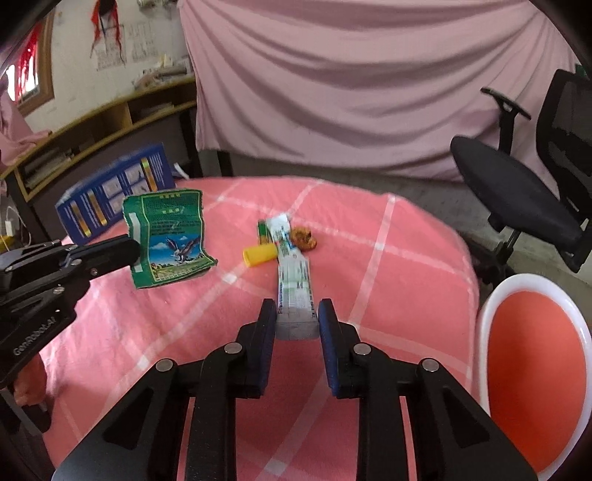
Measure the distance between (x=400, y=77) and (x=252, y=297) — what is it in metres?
0.919

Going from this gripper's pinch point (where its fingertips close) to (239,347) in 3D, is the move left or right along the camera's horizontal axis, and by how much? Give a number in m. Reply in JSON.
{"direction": "left", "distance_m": 0.022}

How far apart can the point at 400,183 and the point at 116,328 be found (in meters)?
1.123

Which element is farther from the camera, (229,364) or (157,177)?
(157,177)

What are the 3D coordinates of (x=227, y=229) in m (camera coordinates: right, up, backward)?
(-0.074, 0.019, -0.245)

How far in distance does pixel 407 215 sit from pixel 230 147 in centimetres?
108.0

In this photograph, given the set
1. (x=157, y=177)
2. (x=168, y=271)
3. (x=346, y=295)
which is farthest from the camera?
(x=157, y=177)

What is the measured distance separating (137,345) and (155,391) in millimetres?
104

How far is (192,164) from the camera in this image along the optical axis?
139.9 cm

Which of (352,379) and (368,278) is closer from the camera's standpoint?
(352,379)

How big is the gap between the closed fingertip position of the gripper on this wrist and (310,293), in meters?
0.015

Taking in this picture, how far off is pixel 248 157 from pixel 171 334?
126.2cm

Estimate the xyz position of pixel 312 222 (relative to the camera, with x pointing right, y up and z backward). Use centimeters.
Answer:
(2.1, 2.7, -24.6)

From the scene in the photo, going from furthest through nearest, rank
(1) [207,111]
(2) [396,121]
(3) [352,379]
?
(1) [207,111]
(2) [396,121]
(3) [352,379]

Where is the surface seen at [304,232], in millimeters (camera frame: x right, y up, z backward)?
(11, 15, -223)

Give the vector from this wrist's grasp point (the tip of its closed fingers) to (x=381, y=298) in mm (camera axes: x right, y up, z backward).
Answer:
(67, -3, -35)

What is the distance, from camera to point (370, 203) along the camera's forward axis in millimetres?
266

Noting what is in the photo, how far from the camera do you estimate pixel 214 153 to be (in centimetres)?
132.1

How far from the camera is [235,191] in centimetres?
30.3

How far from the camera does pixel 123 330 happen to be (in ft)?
0.434

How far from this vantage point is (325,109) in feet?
2.689

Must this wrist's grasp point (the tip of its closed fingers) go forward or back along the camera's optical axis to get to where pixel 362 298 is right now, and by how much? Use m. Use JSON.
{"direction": "forward", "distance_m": 0.036}

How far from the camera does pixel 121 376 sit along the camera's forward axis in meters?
0.105

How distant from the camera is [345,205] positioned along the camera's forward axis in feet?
0.865

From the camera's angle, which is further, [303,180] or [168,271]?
[303,180]

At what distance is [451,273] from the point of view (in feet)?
0.599

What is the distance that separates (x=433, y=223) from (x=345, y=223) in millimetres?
118
